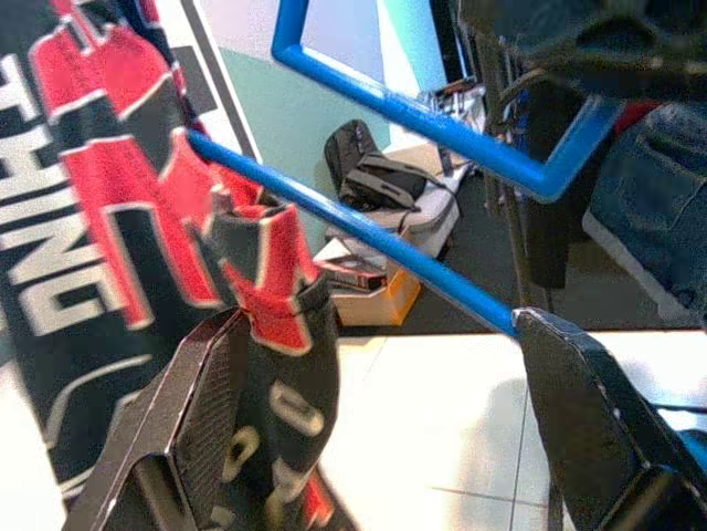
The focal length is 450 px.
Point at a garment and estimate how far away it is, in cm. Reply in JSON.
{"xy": [646, 215], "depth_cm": 64.8}
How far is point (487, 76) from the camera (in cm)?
59.5
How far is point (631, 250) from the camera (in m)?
0.677
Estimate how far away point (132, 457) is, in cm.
6.6
